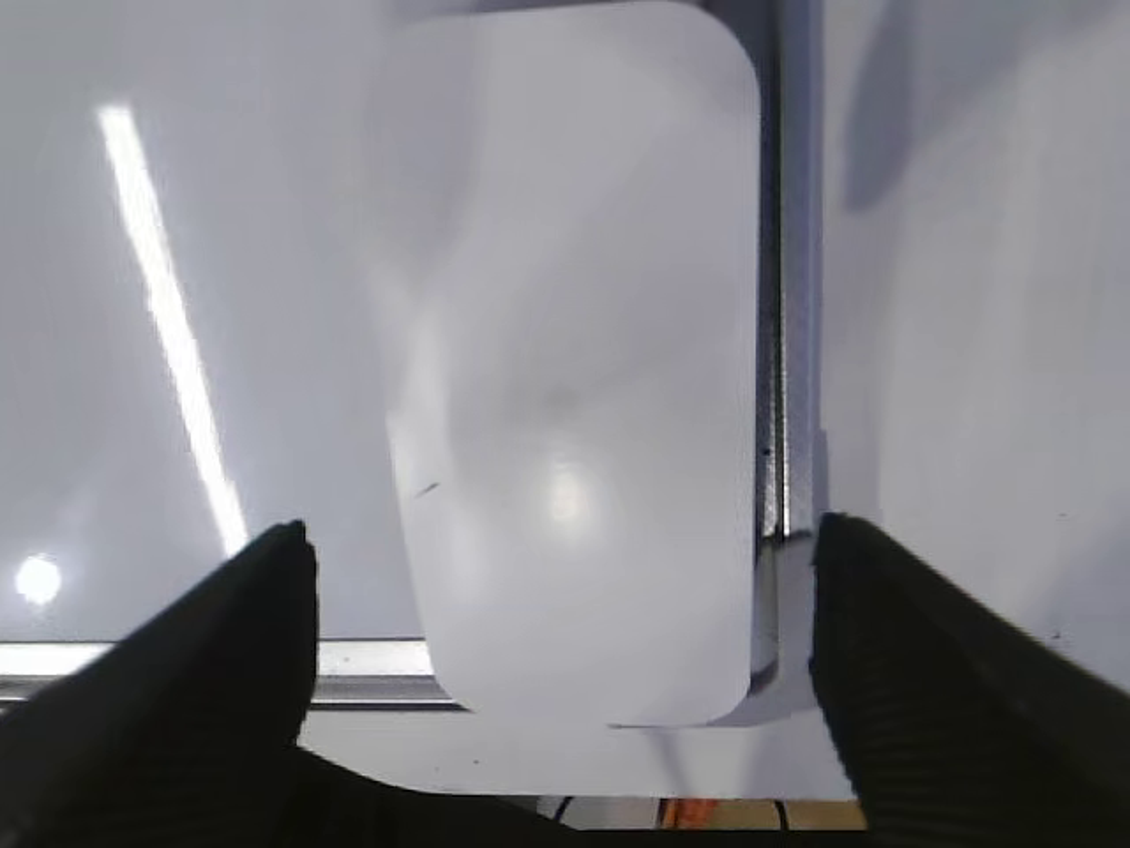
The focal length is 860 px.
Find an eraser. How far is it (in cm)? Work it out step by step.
Pixel: (567, 355)
Endpoints: (389, 363), (754, 363)
Apparent size = 754 - 389 = 365 px
Physical size ~ 5.7 cm
Distance from the camera = focal length * physical size / apparent size = 860 * 5.7 / 365 = 13.4 cm
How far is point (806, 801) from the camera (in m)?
0.22
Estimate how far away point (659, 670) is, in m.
0.16
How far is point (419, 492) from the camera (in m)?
0.15
